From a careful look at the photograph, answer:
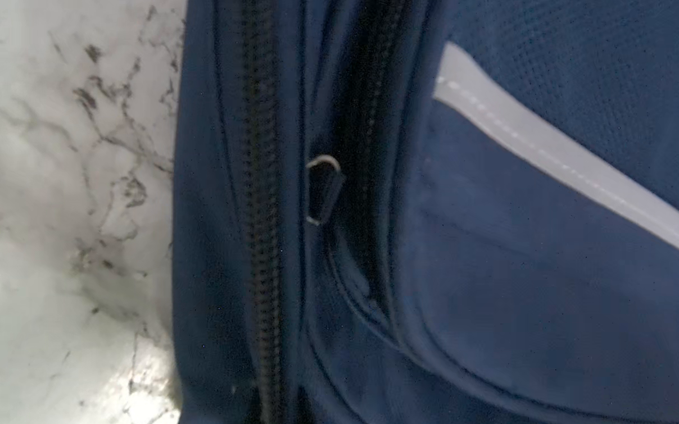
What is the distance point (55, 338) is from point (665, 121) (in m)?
0.19

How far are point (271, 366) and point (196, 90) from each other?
62mm

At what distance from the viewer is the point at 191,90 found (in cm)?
8.4

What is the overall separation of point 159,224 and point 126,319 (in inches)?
1.00

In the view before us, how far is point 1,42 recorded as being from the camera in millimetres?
64

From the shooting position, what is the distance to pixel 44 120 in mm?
71

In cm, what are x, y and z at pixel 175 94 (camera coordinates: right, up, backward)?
(-4.1, 2.8, -8.7)

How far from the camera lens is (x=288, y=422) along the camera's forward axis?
80mm

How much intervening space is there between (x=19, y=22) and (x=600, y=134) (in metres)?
0.15

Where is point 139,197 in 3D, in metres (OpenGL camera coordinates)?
(-0.051, 0.003, -0.087)

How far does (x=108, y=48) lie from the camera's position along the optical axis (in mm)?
76

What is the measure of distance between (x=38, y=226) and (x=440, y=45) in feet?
0.31

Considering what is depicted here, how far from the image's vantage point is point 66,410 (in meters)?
0.09

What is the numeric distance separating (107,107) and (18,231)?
3.3 centimetres

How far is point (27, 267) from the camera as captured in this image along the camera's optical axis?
0.249 feet

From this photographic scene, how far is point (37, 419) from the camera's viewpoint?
0.279ft

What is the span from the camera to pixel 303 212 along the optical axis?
0.09 m

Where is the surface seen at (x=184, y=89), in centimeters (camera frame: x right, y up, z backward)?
(-3.8, 2.8, -8.4)
